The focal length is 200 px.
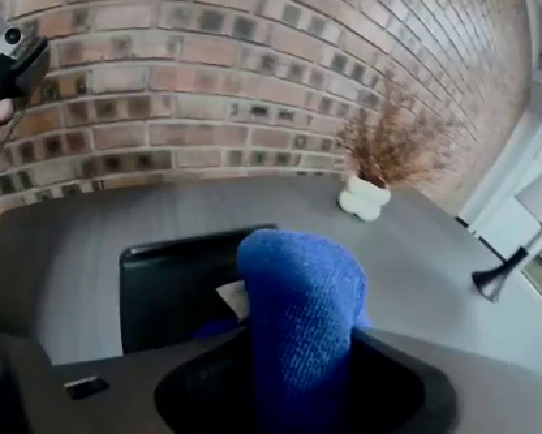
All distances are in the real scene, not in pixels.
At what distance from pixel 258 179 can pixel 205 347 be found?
40.5cm

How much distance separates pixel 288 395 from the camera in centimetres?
6.3

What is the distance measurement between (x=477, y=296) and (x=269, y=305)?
1.600ft

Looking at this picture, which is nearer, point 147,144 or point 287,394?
point 287,394

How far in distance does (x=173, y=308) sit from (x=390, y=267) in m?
0.33

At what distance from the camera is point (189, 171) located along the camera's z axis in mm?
504

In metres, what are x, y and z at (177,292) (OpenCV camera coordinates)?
(-0.106, 0.082, 0.205)

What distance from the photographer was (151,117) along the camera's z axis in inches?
15.29

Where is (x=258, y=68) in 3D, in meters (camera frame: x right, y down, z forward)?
(-0.038, -0.341, 0.401)

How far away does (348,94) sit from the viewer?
515mm

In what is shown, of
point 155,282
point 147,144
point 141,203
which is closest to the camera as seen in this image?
point 155,282

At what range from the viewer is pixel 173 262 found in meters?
0.24

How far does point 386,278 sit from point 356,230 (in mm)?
119

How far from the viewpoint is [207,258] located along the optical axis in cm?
25.1

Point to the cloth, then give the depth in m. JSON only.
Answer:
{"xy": [295, 289], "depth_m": 0.077}

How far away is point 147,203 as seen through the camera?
1.036 ft

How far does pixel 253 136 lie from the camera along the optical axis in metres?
0.51

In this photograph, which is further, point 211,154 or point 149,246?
point 211,154
